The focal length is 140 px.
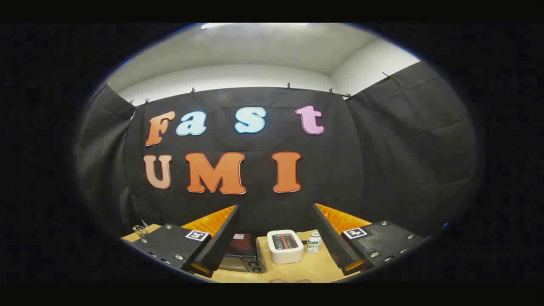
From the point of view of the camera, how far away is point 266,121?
0.86 metres

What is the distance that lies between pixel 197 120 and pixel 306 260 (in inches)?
44.04

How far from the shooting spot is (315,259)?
0.44 meters

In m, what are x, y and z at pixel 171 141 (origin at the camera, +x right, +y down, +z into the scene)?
(-0.721, -0.135, 0.766)

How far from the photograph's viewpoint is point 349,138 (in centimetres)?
92.3

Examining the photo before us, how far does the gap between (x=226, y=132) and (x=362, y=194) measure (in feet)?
3.59

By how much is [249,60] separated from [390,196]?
280.5 centimetres

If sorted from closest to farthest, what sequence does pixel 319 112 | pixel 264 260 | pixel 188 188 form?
pixel 264 260
pixel 188 188
pixel 319 112

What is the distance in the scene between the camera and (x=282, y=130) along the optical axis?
868mm

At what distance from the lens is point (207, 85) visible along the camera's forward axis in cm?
163.9

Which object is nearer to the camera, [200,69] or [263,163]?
[263,163]

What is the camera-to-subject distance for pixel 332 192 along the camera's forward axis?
84.6 centimetres

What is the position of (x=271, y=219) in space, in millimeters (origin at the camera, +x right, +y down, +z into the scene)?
(-24, 429, 781)

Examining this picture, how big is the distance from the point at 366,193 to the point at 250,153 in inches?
34.63

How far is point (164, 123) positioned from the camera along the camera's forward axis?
0.78 meters

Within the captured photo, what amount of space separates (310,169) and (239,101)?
28.00 inches

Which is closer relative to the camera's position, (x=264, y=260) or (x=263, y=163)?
(x=264, y=260)

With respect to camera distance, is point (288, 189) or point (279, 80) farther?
point (279, 80)

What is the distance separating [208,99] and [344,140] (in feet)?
3.43

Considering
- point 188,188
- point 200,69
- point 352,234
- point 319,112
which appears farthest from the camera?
point 200,69

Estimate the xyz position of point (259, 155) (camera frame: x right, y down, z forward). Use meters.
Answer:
(-0.099, -0.022, 0.822)

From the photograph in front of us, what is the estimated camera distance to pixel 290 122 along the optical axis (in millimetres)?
885

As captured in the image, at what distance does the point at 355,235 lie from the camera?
0.232ft
